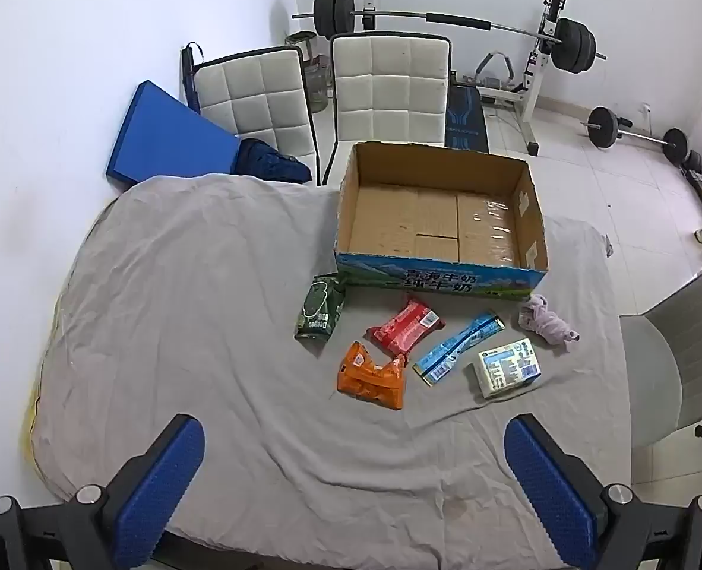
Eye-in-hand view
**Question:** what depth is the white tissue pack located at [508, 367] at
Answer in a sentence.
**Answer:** The camera's distance to the white tissue pack located at [508, 367] comes out to 49.7 cm.

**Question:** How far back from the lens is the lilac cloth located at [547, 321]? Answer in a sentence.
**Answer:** The distance between the lens and the lilac cloth located at [547, 321] is 53.5 cm.

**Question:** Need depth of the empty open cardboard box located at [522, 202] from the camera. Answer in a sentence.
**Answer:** Along the camera's viewing axis, the empty open cardboard box located at [522, 202] is 62.9 cm out.

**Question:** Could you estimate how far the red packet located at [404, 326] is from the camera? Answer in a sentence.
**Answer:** The distance between the lens and the red packet located at [404, 326] is 56.1 cm.

